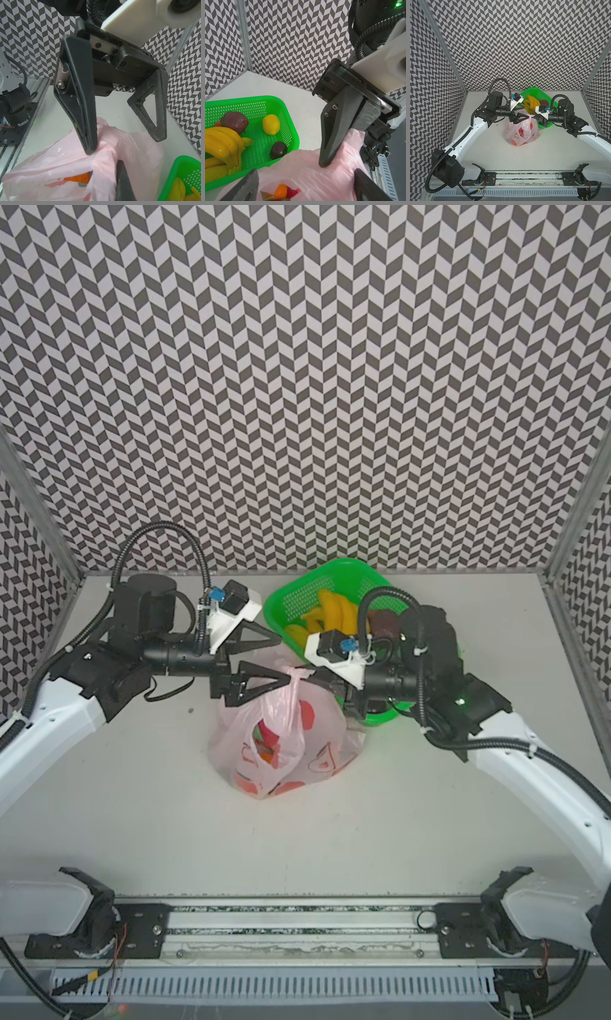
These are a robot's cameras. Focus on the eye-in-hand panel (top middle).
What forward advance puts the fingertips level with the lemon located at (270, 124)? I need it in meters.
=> 0.289 meters from the fingertips.
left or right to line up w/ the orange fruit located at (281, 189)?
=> My answer: left.
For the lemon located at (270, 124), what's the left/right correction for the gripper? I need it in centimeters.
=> 11.6 centimeters to the left, more or less.
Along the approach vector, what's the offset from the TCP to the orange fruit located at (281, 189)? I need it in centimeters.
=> Looks like 10.9 centimeters.
